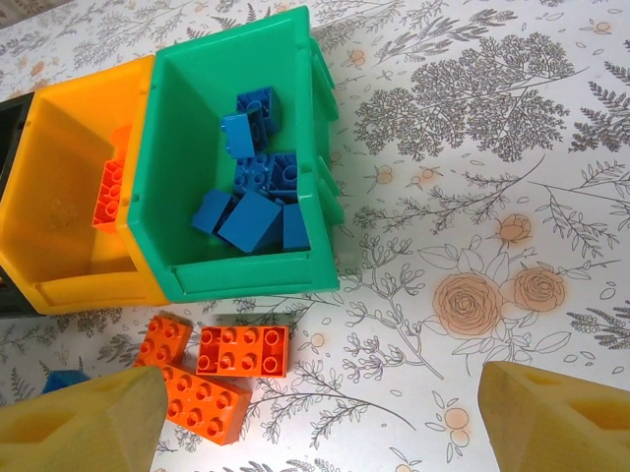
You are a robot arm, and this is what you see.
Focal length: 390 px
### If a hook dragged the yellow-orange bin at (69,265) horizontally until it reached the nearer side edge of the picture, would it move left or right?
left

### Seen from the camera, would moving rightward make the gripper's sideways miss of the blue brick at (252,228) worse?
yes

### In the camera's view, which direction should the gripper travel to reach the blue brick at (252,228), right or left?
left

